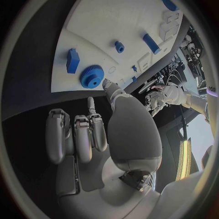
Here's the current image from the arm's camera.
Query: To grasp the gear near column 91, row 76, what opening width is needed in inches? Format: JSON
Result: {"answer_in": 2.2}
Query: the gear near column 91, row 76 or the small blue block near column 72, row 60 nearer to camera
Format: JSON
Result: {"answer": "small blue block"}
